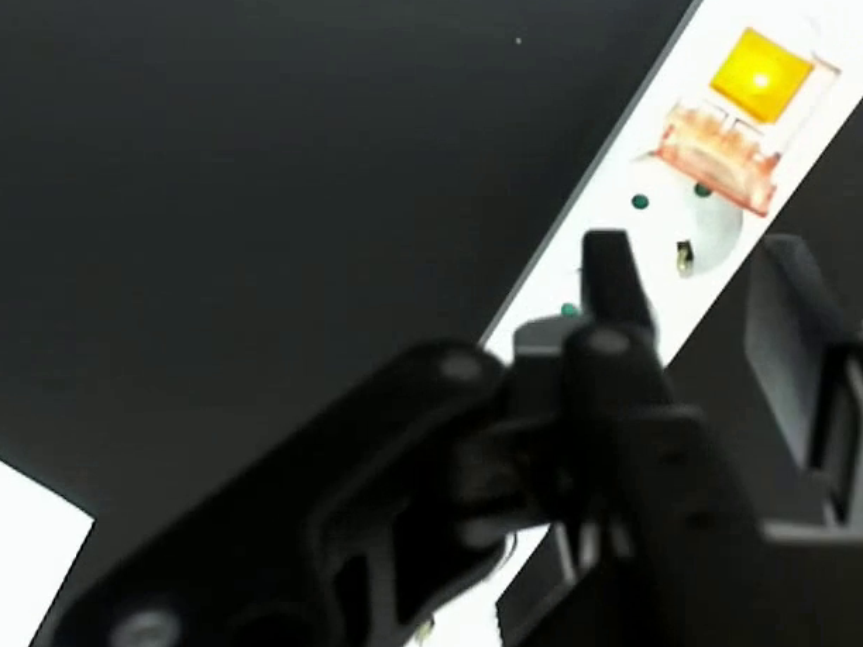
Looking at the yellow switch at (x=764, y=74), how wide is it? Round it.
0.02 m
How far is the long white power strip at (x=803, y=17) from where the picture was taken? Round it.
0.27 m
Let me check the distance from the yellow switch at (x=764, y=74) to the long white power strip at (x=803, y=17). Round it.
0.02 m
